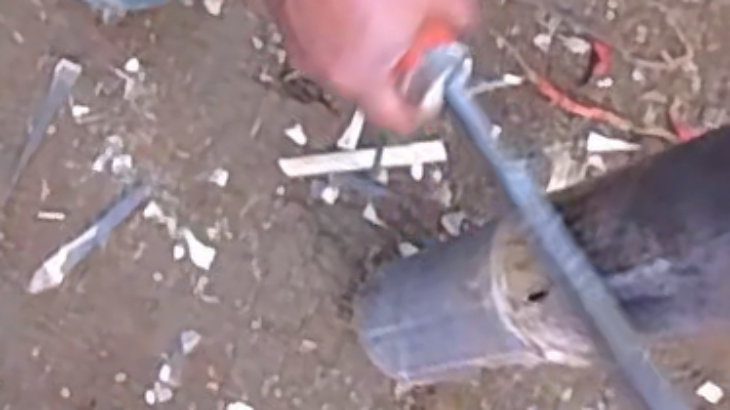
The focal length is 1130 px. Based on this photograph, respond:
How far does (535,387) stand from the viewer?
0.724 metres

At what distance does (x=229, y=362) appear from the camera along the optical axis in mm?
702

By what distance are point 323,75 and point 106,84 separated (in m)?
0.284

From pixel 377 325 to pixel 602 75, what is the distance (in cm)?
25.6

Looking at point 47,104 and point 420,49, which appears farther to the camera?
point 47,104

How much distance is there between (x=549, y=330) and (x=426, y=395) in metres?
0.215

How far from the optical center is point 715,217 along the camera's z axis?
394 mm

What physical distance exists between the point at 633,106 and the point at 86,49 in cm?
37.1

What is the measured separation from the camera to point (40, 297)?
703 millimetres

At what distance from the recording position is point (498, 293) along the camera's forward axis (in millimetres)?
530

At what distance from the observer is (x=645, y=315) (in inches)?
17.37

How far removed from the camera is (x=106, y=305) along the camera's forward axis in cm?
70.7

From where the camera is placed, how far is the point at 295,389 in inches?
27.70

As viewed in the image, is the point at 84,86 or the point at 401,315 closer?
the point at 401,315

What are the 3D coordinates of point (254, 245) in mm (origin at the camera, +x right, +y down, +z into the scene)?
(-70, 25, 713)

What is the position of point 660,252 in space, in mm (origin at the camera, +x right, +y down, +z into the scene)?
(106, 17, 422)

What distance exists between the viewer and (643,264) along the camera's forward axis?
43.3 centimetres

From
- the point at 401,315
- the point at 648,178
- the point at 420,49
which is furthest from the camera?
the point at 401,315

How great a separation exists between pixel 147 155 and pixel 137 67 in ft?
0.199

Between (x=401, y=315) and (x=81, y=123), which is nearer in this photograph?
(x=401, y=315)

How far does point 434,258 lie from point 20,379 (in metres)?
0.277

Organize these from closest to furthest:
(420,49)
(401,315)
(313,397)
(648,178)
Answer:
(648,178) < (420,49) < (401,315) < (313,397)

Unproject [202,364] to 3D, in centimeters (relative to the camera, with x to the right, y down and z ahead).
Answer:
(-10.2, 9.9, 70.2)
